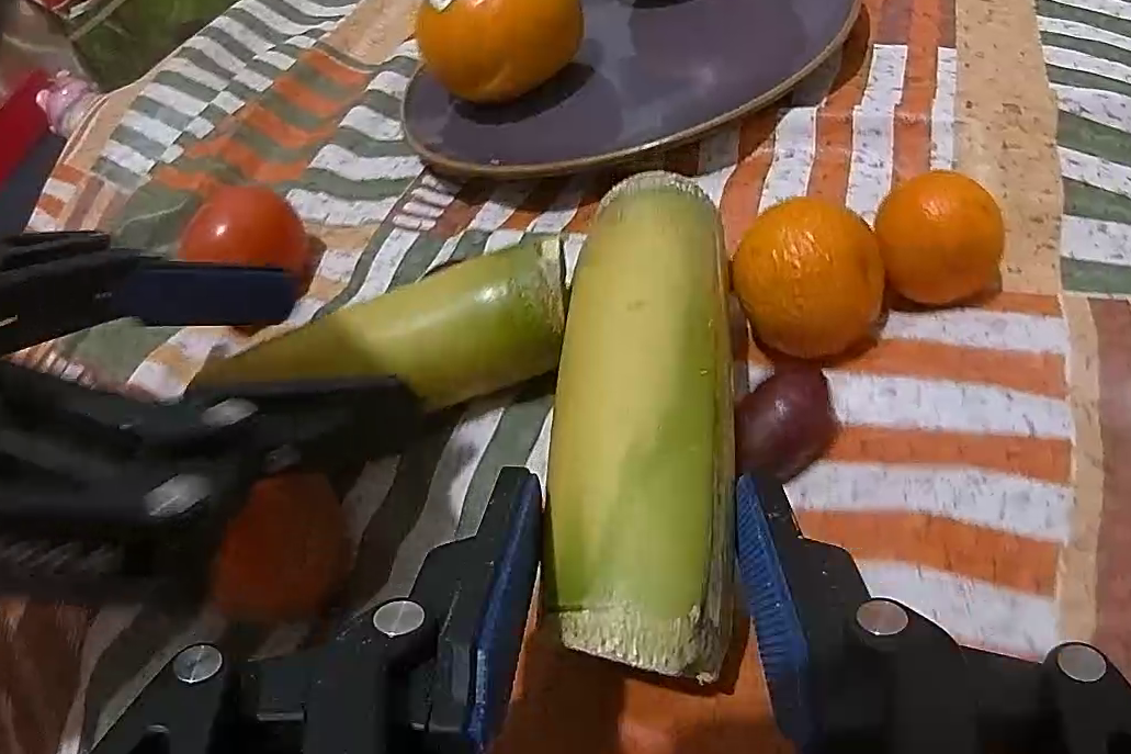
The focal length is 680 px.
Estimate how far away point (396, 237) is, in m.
0.229
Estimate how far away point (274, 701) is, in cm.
6.4
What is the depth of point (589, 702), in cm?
11.2
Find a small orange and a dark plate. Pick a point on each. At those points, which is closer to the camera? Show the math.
Small orange: at (806, 270), depth ≈ 14.4 cm
Dark plate: at (673, 67), depth ≈ 24.0 cm
Compare the depths: 14.4 < 24.0
Closer: small orange
